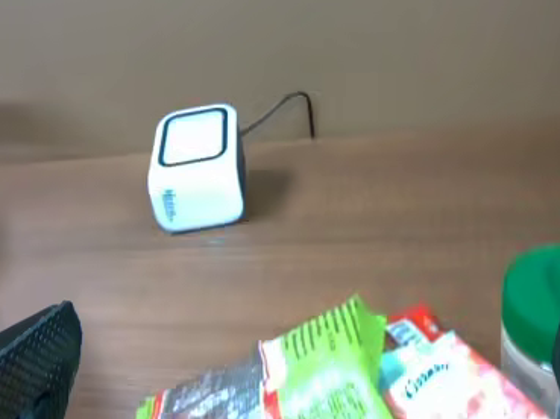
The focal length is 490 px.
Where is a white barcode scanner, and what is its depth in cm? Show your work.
Position in the image: (195, 179)
Opposite edges: (148, 176), (243, 160)
Size in pixels = √((243 - 148)² + (176 - 160)²) = 96 px
Physical size ≈ 9.3 cm
Depth = focal length · physical size / size in pixels = 490 · 9.3 / 96 = 47.5 cm
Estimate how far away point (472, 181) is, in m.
0.49
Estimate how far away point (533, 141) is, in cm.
53.8
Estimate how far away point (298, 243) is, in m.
0.44
